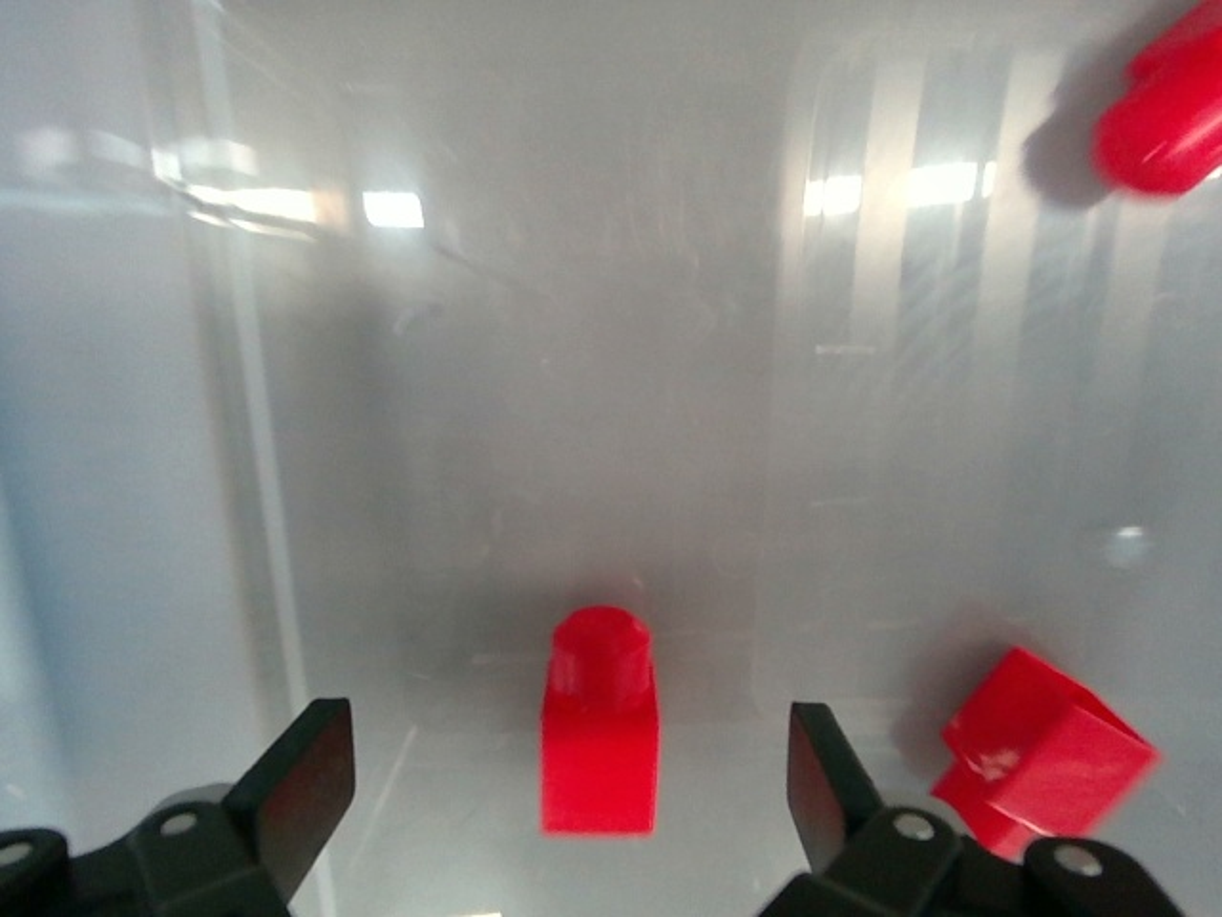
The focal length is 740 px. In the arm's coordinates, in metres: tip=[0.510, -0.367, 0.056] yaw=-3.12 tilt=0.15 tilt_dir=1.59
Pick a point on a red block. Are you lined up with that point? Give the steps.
Red block: at (602, 723)
Going straight down, the gripper lands at: (577, 675)
Offset right in the image ≈ 0.007 m
Offset up in the image ≈ -0.010 m
Image right, in the arm's axes = (cos(yaw), sin(yaw)) = (cos(-3.12), sin(-3.12)) = (-1.000, -0.022)
Image up, in the arm's axes = (-sin(yaw), cos(yaw)) = (0.022, -1.000)
Move = offset right * image right + offset up * image up = 0.007 * (-1.000, -0.022) + (-0.010) * (0.022, -1.000) = (-0.007, 0.010) m
New position = tip + move = (0.510, -0.367) + (-0.007, 0.010) = (0.503, -0.357) m
Distance to move = sqrt((-0.007)^2 + 0.010^2) = 0.012 m
Lined up (within 0.02 m)? 0.012 < 0.02, so yes
